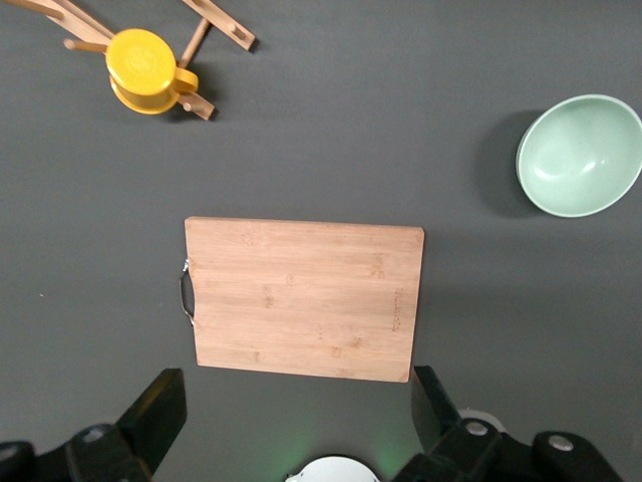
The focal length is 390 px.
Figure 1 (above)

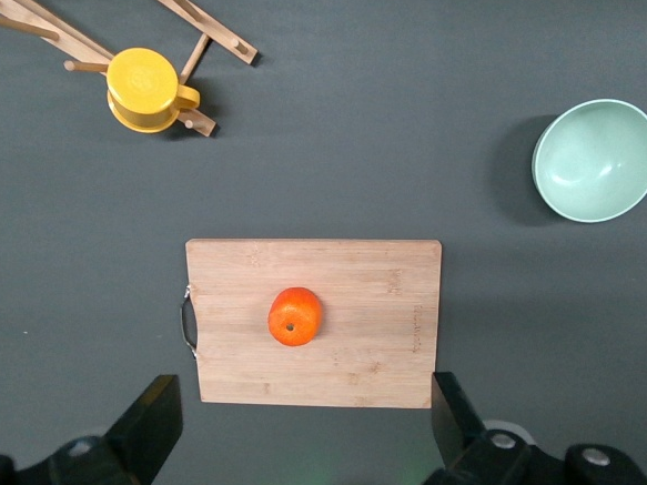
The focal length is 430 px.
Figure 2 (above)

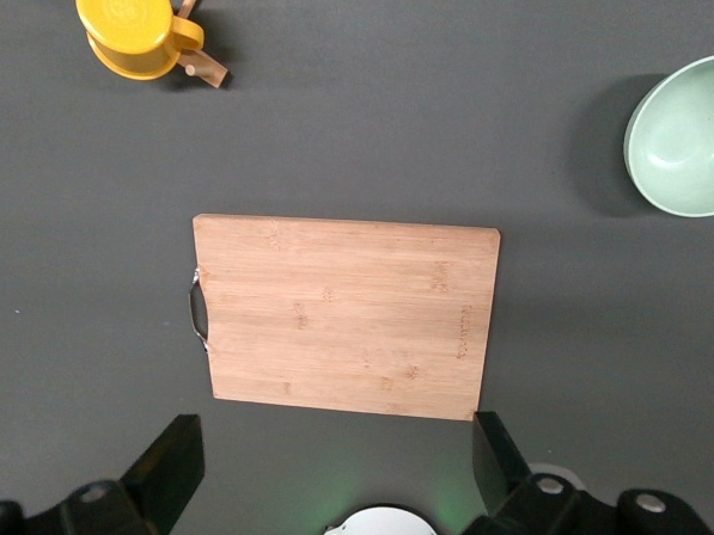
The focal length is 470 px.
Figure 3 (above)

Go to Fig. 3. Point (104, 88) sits 19.2 inches from the camera.
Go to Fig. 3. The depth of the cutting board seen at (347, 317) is 20.8 inches.
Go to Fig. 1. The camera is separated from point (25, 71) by 20.5 inches.
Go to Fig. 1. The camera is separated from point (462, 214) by 20.4 inches.
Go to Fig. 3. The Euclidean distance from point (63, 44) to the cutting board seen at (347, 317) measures 16.1 inches.
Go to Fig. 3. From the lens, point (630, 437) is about 21.6 inches away.
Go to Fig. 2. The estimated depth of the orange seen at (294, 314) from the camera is 20.5 inches.
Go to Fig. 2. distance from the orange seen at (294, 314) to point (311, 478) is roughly 11.9 inches
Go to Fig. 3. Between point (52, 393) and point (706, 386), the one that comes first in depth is point (706, 386).
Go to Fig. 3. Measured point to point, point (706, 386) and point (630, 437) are 4.1 inches apart.
